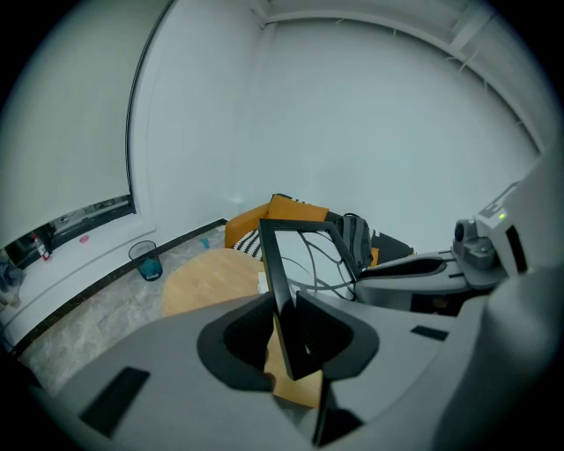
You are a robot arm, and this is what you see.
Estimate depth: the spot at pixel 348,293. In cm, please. 12.6 cm
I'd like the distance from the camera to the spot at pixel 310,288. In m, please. 0.123 m
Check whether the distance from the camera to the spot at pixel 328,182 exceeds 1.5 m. No
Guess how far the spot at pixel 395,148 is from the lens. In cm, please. 82.6 cm
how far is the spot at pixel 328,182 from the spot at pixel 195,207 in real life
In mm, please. 1362 mm
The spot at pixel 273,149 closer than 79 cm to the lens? No
